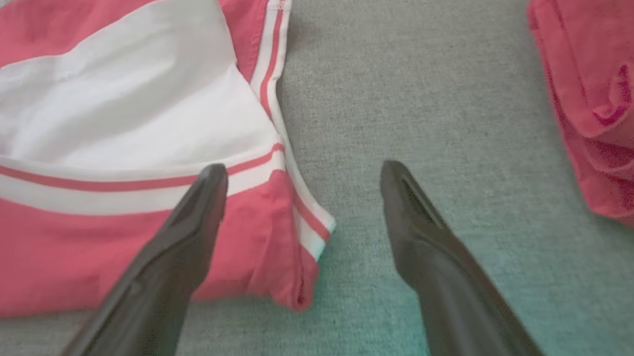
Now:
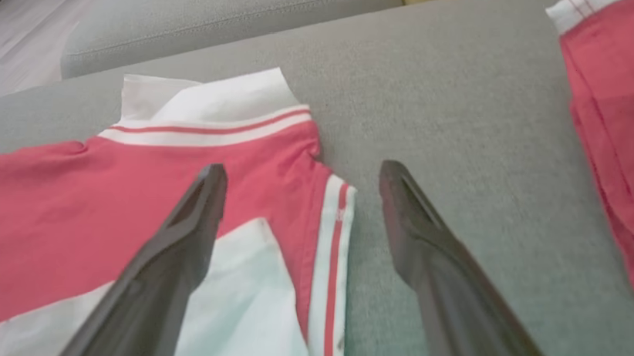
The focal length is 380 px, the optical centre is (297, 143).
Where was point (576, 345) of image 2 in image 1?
[516, 258]
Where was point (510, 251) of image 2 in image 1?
[453, 165]
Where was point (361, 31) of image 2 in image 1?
out of view
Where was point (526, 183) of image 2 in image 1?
[477, 97]
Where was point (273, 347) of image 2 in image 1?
hidden
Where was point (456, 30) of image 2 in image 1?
out of view
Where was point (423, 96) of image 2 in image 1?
[376, 15]
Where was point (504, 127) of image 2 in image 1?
[459, 44]
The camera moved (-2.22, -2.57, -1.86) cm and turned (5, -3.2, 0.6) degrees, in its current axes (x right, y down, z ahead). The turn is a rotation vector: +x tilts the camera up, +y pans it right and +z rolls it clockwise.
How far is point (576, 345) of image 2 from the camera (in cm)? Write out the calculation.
In image 1: (516, 258)
Lens distortion: too large to triangulate
Depth by eye ≈ 13.3 cm
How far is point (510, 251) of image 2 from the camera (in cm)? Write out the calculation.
In image 1: (453, 165)
Lens distortion: small
Corrected for the turn = (453, 165) rotated by (-5, 3.2, -0.6) degrees = (480, 198)
Shift in y = 198 - 251 = -53 px
Pixels from centre = 198 - 143 = 55 px
Depth = (focal length × move down - pixels from centre × move ahead) / shift = (380 × (-2.57) - 55 × (-1.86)) / (-53) = (-976.6 - (-102.3)) / (-53) = -874.3 / (-53) = 16.5 cm
